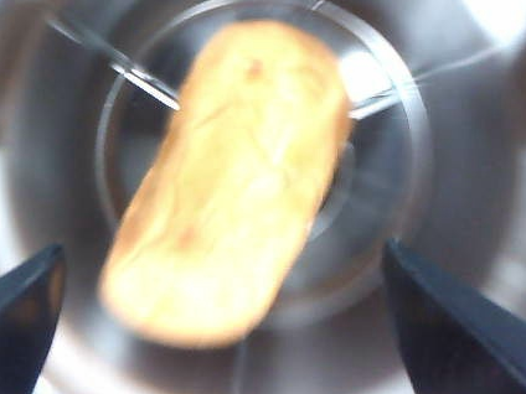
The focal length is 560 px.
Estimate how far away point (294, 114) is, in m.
0.15
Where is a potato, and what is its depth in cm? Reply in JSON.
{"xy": [211, 234], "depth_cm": 14.1}
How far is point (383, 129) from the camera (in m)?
0.23
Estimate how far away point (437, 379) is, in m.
0.10
